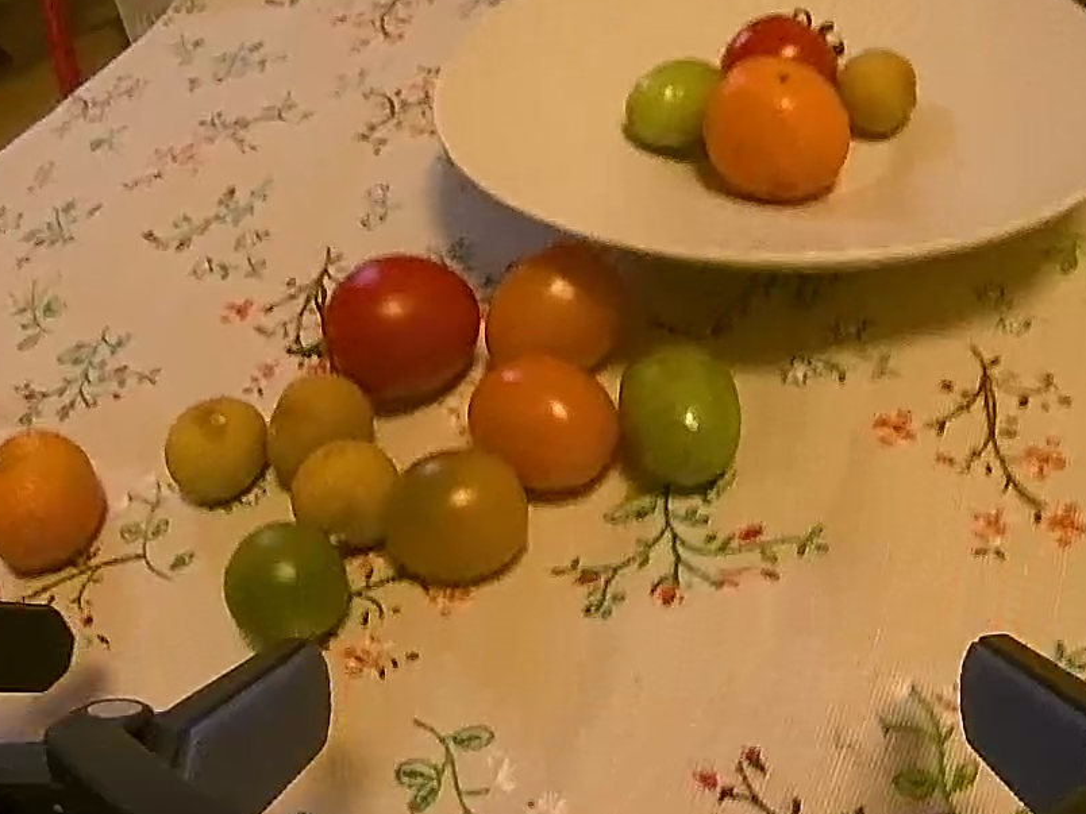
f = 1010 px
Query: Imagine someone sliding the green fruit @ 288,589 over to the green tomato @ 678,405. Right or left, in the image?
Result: right
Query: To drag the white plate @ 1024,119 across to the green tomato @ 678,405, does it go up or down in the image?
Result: down
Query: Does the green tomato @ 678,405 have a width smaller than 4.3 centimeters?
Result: yes
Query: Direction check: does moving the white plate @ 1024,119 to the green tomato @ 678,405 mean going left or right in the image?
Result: left
